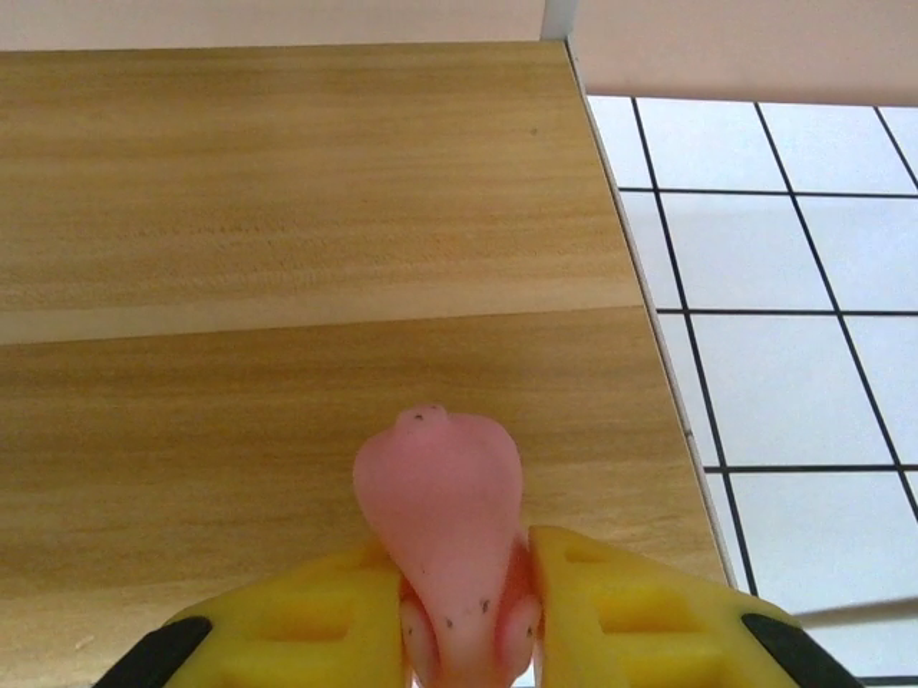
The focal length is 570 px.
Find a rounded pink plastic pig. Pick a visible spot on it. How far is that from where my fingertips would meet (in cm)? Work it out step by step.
Where the fingertips would meet: pixel (471, 558), depth ≈ 9.3 cm
Rounded pink plastic pig: pixel (438, 502), depth ≈ 7.8 cm
Ahead = object depth - fingertip depth = 7.8 - 9.3 = -1.5 cm
Right of the fingertips ≈ -0.5 cm
Down from the fingertips ≈ -1.3 cm
Total distance = sqrt(ahead^2 + right^2 + down^2) = sqrt((-1.5)^2 + (-0.5)^2 + (-1.3)^2) = 2.0 cm
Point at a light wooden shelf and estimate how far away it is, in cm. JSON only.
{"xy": [215, 187], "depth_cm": 16.9}
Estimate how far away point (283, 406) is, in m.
0.137
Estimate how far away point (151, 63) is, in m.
0.193
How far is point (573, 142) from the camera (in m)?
0.184
